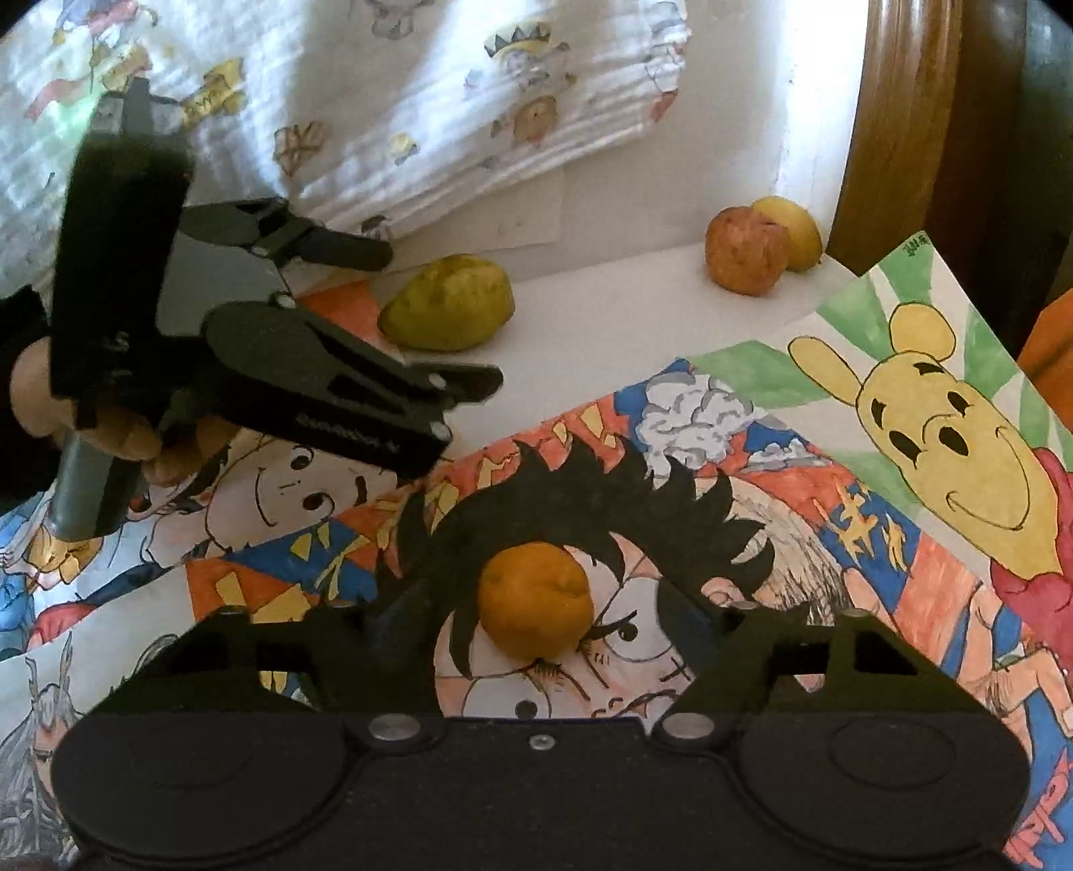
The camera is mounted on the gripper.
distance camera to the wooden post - 8.8 inches
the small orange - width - 1.4 inches
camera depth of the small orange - 5.8 inches
